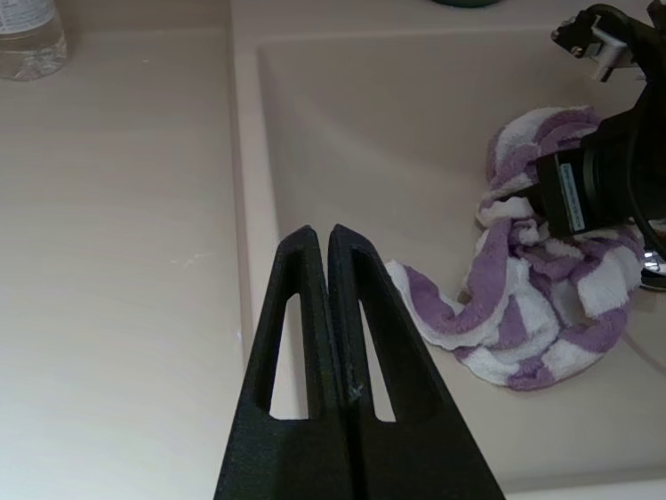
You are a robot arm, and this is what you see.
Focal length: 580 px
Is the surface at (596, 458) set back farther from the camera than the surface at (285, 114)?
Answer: no
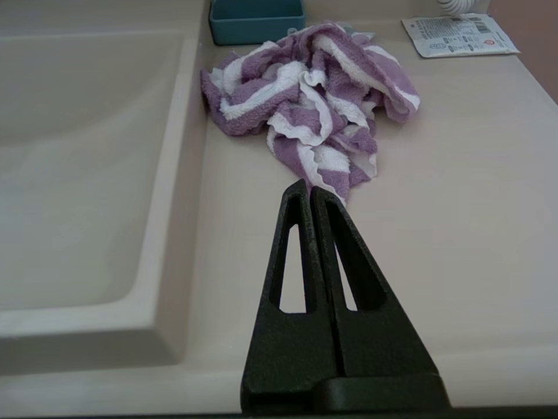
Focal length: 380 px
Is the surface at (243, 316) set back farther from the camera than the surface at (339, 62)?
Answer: no
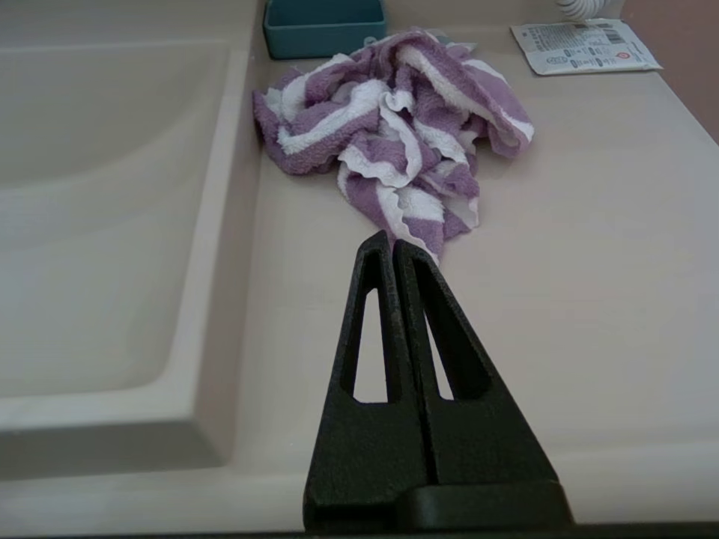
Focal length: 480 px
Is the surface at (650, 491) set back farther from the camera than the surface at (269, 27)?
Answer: no
